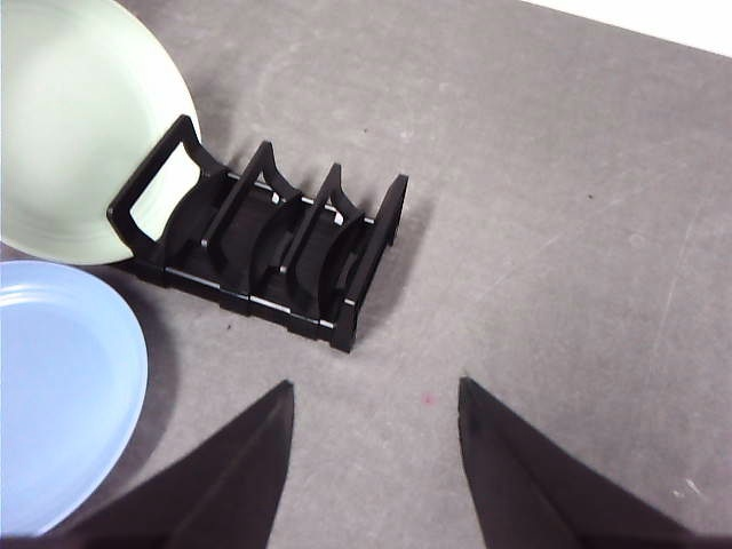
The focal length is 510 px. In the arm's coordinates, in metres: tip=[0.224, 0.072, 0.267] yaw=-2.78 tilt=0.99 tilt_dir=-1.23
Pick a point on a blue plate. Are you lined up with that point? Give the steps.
Blue plate: pixel (72, 351)
Going straight down, the gripper lands at: (362, 548)
Offset right in the image ≈ -0.206 m
Offset up in the image ≈ 0.119 m
Image right, in the arm's axes = (cos(yaw), sin(yaw)) = (cos(-2.78), sin(-2.78)) = (-0.935, -0.354)
Image up, in the arm's axes = (-sin(yaw), cos(yaw)) = (0.354, -0.935)
Move = offset right × image right + offset up × image up = -0.206 × (-0.935, -0.354) + 0.119 × (0.354, -0.935) = (0.235, -0.038) m
New position = tip + move = (0.224, 0.072) + (0.235, -0.038) = (0.459, 0.034) m
Distance to move = √(0.235² + (-0.038)²) = 0.238 m
Lined up (within 0.02 m)? 0.238 ≥ 0.02, so no
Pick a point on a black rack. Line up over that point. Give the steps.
Black rack: pixel (217, 239)
Going straight down, the gripper lands at: (362, 548)
Offset right in the image ≈ -0.104 m
Offset up in the image ≈ 0.176 m
Image right, in the arm's axes = (cos(yaw), sin(yaw)) = (cos(-2.78), sin(-2.78)) = (-0.935, -0.354)
Image up, in the arm's axes = (-sin(yaw), cos(yaw)) = (0.354, -0.935)
Move = offset right × image right + offset up × image up = -0.104 × (-0.935, -0.354) + 0.176 × (0.354, -0.935) = (0.160, -0.128) m
New position = tip + move = (0.224, 0.072) + (0.160, -0.128) = (0.384, -0.056) m
Distance to move = √(0.160² + (-0.128)²) = 0.205 m
Lined up before moving (within 0.02 m)? 0.205 ≥ 0.02, so no
